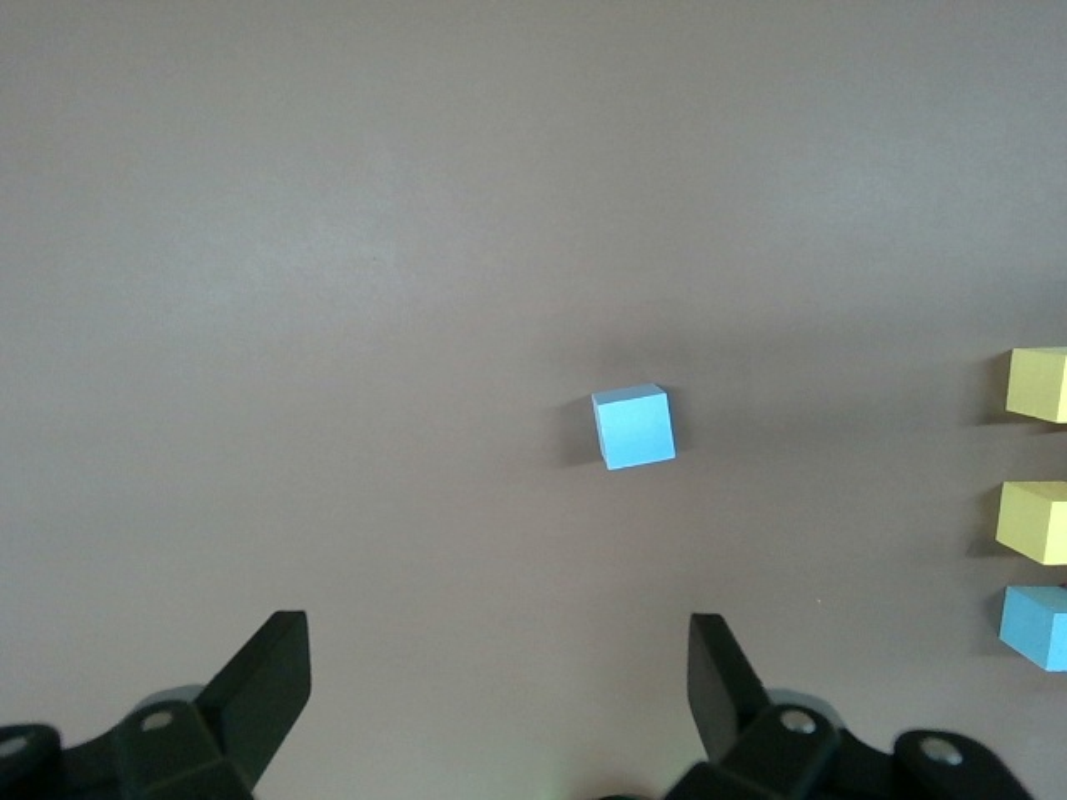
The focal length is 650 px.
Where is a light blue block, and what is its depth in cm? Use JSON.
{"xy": [636, 434], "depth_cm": 56.2}
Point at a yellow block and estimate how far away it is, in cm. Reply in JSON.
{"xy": [1031, 525], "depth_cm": 60.5}
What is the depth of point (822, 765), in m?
0.095
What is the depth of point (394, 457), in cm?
62.5
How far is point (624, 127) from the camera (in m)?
0.574
